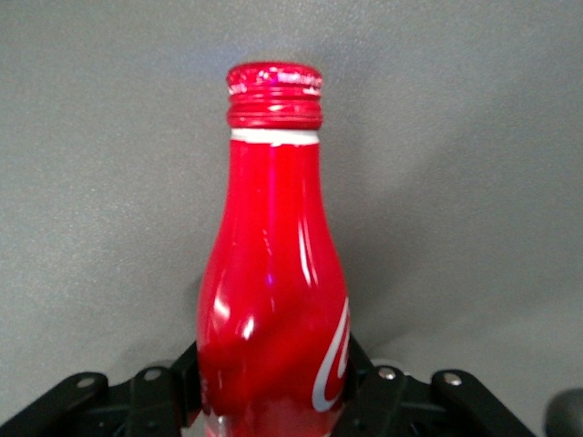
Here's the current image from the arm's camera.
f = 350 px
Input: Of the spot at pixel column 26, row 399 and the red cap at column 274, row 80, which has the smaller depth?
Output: In this photo, of the spot at pixel column 26, row 399 and the red cap at column 274, row 80, the one closer to the camera is the red cap at column 274, row 80.
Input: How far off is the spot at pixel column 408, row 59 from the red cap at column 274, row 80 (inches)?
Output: Taking depth into account, the red cap at column 274, row 80 and the spot at pixel column 408, row 59 are 2.3 inches apart.
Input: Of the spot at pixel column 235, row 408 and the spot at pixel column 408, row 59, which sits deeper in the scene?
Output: Between the spot at pixel column 235, row 408 and the spot at pixel column 408, row 59, the more distant from the lens is the spot at pixel column 408, row 59.
